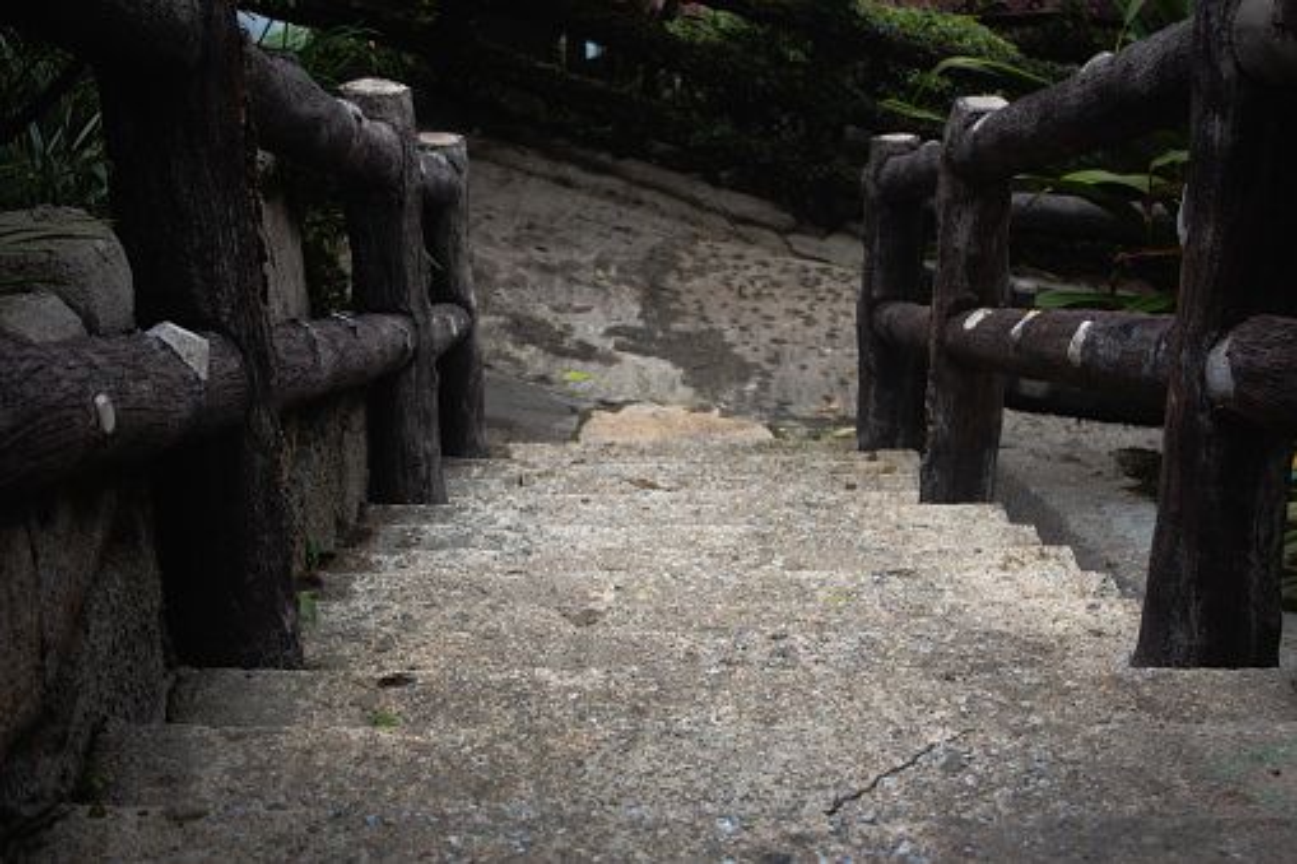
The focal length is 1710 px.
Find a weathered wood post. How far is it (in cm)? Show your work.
Position in the image: (398, 294)
Opposite edges: (378, 80), (414, 503)
Size in pixels = √((414 − 378)² + (503 − 80)²) = 425 px
True size ≈ 88.8 cm
Depth = focal length × true size / size in pixels = 1710 × 88.8 / 425 = 357.3 cm
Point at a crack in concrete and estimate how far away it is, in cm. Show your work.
Position in the image: (890, 773)
Opposite edges: (824, 814), (972, 730)
Size in pixels = √((972 − 824)² + (814 − 730)²) = 170 px
True size ≈ 21.8 cm
Depth = focal length × true size / size in pixels = 1710 × 21.8 / 170 = 219.3 cm
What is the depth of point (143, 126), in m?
2.413
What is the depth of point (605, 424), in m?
5.324
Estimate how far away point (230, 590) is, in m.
2.524
